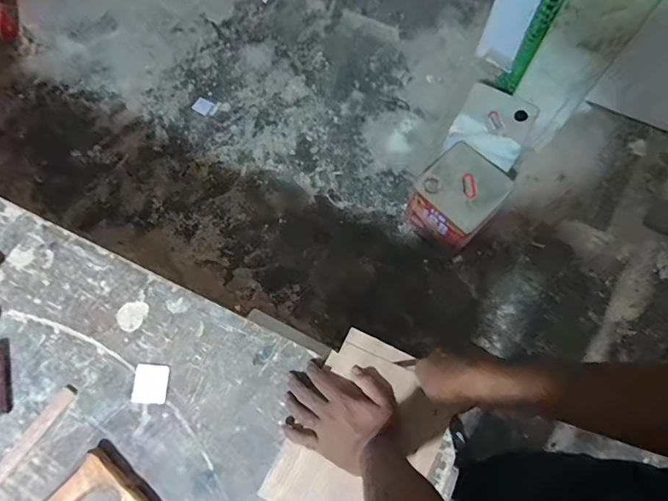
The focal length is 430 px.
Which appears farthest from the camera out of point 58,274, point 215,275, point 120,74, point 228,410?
point 120,74

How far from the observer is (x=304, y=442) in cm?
56.8

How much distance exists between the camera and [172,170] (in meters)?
1.65

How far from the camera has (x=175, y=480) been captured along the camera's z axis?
1.929 ft

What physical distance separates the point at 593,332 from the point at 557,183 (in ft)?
1.81

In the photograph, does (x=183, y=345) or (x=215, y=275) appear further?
(x=215, y=275)

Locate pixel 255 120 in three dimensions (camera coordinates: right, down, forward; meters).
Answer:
(-0.309, -0.516, 1.729)

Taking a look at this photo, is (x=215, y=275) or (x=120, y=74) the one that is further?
(x=120, y=74)

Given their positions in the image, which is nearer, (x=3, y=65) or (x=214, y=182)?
(x=214, y=182)

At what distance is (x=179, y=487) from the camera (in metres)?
0.58

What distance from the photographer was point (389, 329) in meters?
1.46

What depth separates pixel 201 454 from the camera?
0.60 metres

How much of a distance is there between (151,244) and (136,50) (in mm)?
890

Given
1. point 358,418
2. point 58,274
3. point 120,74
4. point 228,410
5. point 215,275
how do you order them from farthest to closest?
point 120,74, point 215,275, point 58,274, point 228,410, point 358,418

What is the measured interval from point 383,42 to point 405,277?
1.03m

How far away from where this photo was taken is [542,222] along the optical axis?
153.4 cm

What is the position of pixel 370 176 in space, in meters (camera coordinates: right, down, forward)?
(0.138, -0.278, 1.633)

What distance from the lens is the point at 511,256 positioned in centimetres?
151.7

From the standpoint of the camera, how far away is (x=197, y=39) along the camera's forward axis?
1.88 metres

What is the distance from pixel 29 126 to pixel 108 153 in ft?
1.08

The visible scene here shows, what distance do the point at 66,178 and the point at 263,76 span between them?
0.86 meters

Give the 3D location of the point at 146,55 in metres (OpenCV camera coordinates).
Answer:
(-0.789, -0.822, 1.845)

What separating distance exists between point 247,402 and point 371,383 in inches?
7.09
